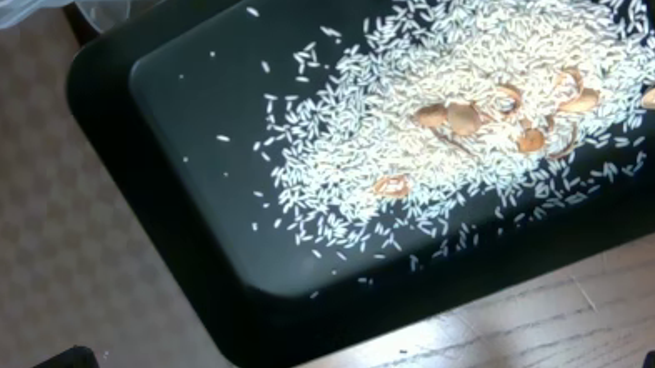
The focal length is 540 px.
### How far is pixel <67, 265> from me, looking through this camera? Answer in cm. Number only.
33.1

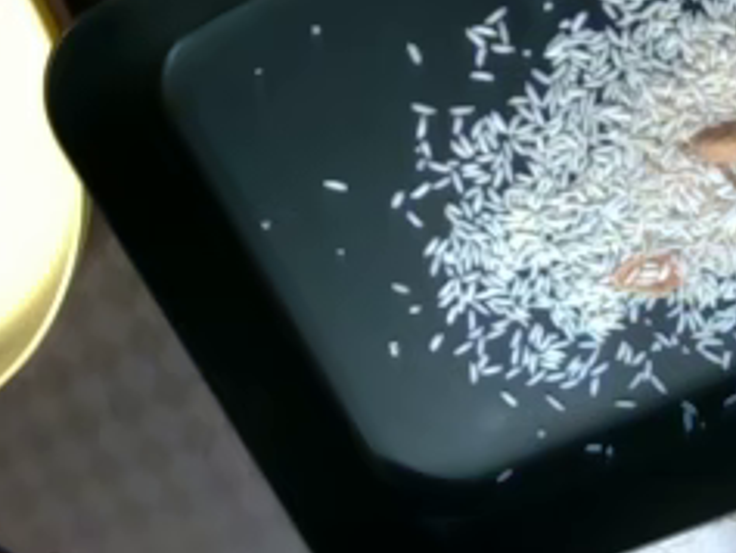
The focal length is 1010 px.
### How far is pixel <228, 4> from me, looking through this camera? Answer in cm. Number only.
29.3

